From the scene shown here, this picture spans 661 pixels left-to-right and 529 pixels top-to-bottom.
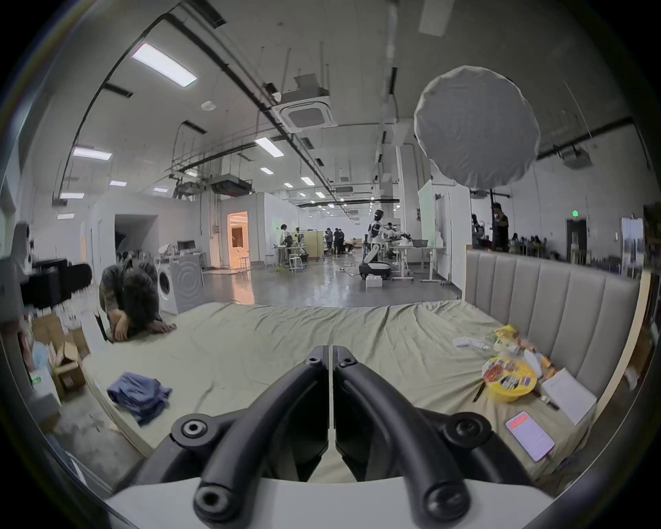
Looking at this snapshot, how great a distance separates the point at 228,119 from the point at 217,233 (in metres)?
4.472

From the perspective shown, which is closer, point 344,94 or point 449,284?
point 449,284

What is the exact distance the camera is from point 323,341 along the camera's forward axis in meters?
0.814

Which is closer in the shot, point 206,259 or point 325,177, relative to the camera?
point 206,259

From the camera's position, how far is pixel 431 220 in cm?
372.9

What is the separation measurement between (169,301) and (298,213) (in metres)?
6.429

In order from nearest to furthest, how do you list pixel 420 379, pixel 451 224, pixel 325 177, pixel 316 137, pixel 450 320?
pixel 420 379 → pixel 450 320 → pixel 451 224 → pixel 316 137 → pixel 325 177

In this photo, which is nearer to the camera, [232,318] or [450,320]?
[450,320]

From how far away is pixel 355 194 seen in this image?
768.4cm

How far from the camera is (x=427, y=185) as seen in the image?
3.764 meters

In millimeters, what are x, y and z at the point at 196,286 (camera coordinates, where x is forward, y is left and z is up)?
(2518, 2051, -334)

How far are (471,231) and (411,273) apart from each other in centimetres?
233.3

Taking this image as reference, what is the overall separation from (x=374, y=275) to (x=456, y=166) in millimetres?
2956

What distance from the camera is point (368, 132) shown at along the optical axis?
20.141 feet

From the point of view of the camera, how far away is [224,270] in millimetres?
6498

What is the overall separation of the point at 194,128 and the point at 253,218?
426.7cm

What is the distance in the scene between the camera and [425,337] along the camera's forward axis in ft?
2.493

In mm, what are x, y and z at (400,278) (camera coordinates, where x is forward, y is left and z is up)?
(3939, -1463, -295)

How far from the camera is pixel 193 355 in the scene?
0.631m

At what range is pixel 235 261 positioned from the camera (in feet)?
24.133

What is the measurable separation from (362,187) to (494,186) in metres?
7.272

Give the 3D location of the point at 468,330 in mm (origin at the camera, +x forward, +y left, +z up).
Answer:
(728, -641, -306)

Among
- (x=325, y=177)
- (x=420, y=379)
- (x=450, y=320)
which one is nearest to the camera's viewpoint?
(x=420, y=379)
